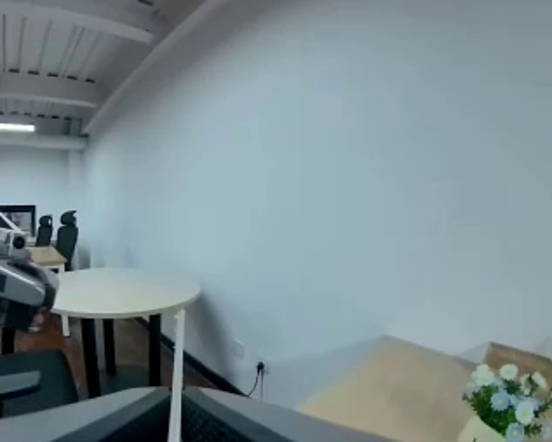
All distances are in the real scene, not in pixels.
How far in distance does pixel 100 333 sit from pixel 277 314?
6.106 ft

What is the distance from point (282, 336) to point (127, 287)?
2.879 ft

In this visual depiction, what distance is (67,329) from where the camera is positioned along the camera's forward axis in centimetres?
179.4

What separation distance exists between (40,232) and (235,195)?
9.969 ft

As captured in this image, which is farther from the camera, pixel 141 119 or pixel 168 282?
pixel 141 119

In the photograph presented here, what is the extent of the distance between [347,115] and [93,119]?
12.173 feet

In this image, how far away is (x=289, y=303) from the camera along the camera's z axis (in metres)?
1.292

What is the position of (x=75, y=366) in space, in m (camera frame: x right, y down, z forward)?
(-1.453, 1.112, 1.393)

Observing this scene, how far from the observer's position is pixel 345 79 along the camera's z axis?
1.133m

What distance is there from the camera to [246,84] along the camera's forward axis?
1484 millimetres

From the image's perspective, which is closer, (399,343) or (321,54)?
(399,343)

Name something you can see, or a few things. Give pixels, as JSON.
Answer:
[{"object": "card", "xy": [175, 394]}]

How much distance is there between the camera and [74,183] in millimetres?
3870

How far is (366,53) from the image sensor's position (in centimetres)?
106.4

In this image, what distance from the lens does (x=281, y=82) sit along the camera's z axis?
4.395 feet

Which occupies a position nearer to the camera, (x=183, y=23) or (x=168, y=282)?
(x=168, y=282)

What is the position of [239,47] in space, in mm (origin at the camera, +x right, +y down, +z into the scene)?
(-156, -1062, 1514)

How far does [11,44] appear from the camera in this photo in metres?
1.650
